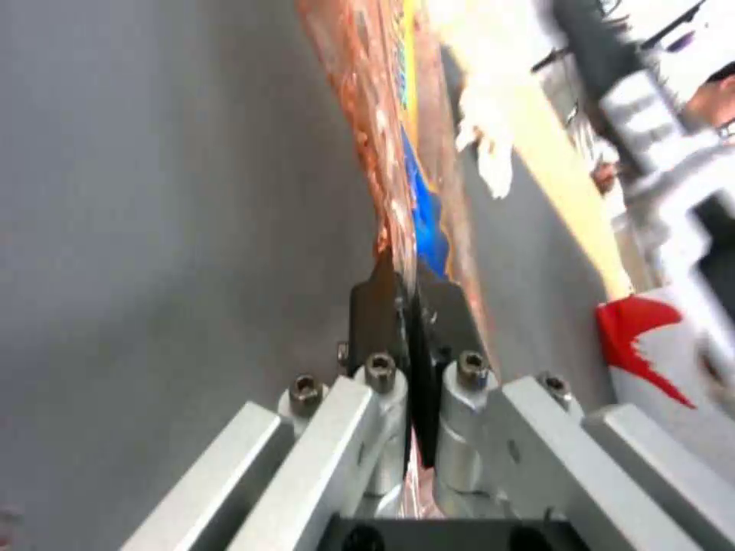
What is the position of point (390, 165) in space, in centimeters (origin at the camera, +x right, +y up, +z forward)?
(0.9, 2.9, 13.2)

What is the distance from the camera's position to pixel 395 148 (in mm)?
134

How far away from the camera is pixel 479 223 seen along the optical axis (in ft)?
0.97

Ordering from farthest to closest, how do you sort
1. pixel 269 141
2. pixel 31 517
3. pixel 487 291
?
pixel 487 291 > pixel 269 141 > pixel 31 517

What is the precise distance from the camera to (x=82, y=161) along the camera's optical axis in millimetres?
110

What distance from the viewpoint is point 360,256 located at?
186 millimetres

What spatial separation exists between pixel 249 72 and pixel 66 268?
0.10 meters

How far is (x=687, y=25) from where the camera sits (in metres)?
2.63

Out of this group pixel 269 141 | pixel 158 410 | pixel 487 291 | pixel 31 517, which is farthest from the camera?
pixel 487 291

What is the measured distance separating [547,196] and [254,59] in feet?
1.35

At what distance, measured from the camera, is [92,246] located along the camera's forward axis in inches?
4.17

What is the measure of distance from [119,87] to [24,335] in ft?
0.22

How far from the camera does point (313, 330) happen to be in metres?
0.15

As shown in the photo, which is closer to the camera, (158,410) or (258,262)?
(158,410)

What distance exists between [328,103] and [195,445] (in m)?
0.14

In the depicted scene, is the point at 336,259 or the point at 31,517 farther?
the point at 336,259

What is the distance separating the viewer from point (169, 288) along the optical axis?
0.387 ft

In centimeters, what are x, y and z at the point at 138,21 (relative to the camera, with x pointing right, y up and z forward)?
(-8.3, 6.9, 13.4)

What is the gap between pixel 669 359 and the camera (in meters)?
0.39

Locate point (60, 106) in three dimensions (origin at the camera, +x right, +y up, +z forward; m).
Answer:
(-0.091, 0.038, 0.109)

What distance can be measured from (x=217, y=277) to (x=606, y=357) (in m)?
0.48

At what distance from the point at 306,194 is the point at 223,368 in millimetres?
73

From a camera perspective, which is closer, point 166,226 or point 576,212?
point 166,226
